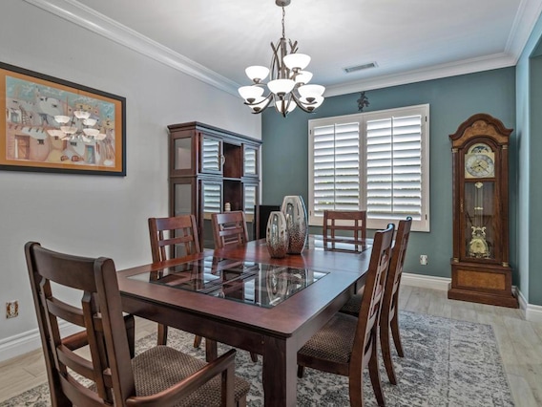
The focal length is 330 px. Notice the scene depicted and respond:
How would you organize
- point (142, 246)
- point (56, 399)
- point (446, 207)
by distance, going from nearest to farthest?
point (56, 399) < point (142, 246) < point (446, 207)

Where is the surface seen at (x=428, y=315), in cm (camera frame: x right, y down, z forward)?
(154, 109, 324)

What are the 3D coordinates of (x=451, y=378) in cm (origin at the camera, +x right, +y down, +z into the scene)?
(115, 111, 212)

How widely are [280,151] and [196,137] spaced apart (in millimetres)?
1983

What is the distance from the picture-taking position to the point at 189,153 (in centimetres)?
357

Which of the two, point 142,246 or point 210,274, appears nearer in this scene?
point 210,274

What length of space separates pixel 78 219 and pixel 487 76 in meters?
4.60

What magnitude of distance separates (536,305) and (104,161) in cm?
424

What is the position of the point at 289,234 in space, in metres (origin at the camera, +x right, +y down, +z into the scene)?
(0.12, 0.20, 2.19)

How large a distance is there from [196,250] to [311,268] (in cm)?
97

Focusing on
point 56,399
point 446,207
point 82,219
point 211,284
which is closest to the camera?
point 56,399

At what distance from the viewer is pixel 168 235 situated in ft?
11.8

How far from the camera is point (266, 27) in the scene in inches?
121

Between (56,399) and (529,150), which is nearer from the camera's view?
(56,399)

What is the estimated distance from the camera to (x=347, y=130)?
4.62 m

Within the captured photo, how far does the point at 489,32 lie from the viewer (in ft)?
10.7

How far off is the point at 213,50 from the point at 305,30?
3.40ft

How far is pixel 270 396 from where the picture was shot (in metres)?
1.07

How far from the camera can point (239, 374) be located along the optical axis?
7.06ft

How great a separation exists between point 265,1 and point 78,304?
3.00 meters

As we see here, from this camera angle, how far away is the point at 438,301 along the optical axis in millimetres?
3676

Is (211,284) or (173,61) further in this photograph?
(173,61)

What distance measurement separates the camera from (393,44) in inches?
136
